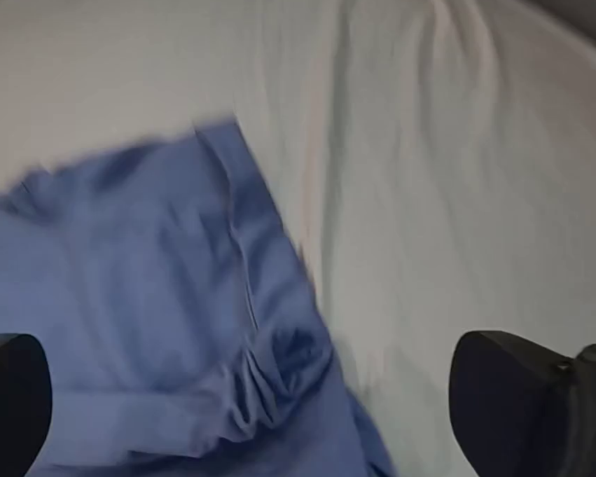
Question: Give the depth of the spot at (24, 431) relative to the camera. Use a full sentence.
Answer: Relative to the camera, the spot at (24, 431) sits at a depth of 6.9 centimeters.

Question: Estimate the camera's range to the spot at (536, 107). Use a full sentence.
Answer: By my estimate, the spot at (536, 107) is 36.9 centimeters from the camera.

Question: how much farther is the spot at (276, 192) compared to the spot at (407, 361)
Use a full sentence.
Answer: Compared with the spot at (407, 361), the spot at (276, 192) is farther from the lens by 7.1 centimeters.

Question: Let me check the distance from the spot at (406, 259) to the spot at (276, 192). Use a full sentence.
Answer: The Euclidean distance from the spot at (406, 259) to the spot at (276, 192) measures 10.7 centimeters.

Question: Estimate the distance between the camera and the spot at (398, 424). Use a full sentence.
Answer: The spot at (398, 424) lies at roughly 20.7 centimeters from the camera.

Question: In three-dimensional space, how far apart are the spot at (407, 361) and the spot at (24, 431)? Use a full sentence.
Answer: Going straight from the spot at (407, 361) to the spot at (24, 431) covers 20.2 centimeters.

